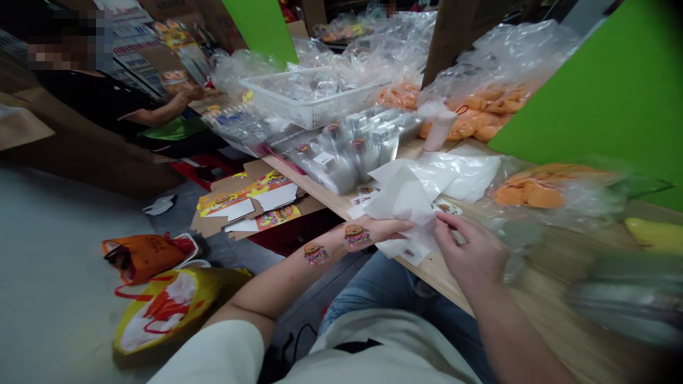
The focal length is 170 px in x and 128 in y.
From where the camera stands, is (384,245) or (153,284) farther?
(153,284)

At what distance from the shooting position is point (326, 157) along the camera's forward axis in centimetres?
38.5

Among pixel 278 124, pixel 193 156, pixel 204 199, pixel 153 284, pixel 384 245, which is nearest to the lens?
pixel 384 245

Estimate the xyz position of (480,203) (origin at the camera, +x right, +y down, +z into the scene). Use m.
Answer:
(0.366, 0.045, 0.455)

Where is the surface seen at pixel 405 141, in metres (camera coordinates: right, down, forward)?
(0.217, -0.236, 0.608)

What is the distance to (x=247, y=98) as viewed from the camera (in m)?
1.013

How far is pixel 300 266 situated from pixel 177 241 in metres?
1.519

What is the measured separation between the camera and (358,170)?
0.465 metres

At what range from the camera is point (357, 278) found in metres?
0.478

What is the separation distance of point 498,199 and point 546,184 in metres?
0.096

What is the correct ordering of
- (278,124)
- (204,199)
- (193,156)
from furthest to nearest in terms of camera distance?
(193,156), (204,199), (278,124)

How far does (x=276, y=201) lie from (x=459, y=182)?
25.06 inches

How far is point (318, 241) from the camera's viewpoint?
23.9 cm

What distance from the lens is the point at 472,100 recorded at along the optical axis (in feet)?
1.783

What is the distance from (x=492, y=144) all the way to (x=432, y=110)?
0.253 metres

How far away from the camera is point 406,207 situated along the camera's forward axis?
0.817 feet

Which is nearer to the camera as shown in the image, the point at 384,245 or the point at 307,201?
the point at 384,245

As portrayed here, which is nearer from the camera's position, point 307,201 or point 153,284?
point 307,201

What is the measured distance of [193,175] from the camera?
1407 mm

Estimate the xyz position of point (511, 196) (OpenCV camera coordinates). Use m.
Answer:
(0.414, 0.019, 0.418)

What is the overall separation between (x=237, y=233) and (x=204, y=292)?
46.2 centimetres

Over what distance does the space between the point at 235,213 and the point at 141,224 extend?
1706 mm

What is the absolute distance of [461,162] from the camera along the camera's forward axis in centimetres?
51.9
